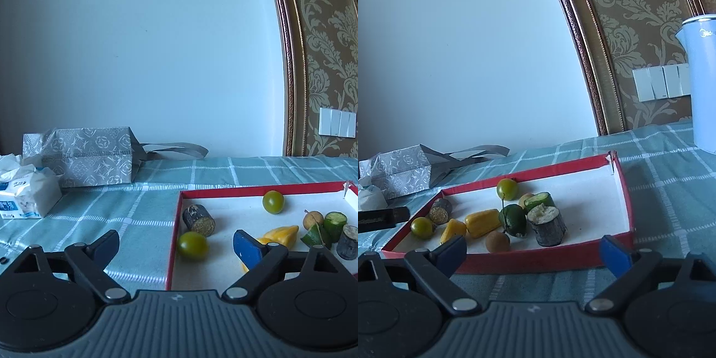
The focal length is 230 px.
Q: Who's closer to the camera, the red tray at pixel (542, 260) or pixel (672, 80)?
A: That's the red tray at pixel (542, 260).
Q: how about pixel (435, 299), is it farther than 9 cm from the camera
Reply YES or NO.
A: NO
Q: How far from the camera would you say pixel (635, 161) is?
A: It's about 36.8 cm away.
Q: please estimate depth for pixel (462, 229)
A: Its depth is about 27.7 cm.
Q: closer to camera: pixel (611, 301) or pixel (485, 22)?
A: Pixel (611, 301) is closer to the camera.
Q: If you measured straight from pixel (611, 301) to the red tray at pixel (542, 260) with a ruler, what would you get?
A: I get 14.2 cm.
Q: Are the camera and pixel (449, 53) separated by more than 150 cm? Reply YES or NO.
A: NO
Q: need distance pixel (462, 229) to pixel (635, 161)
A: It comes to 28.9 cm.
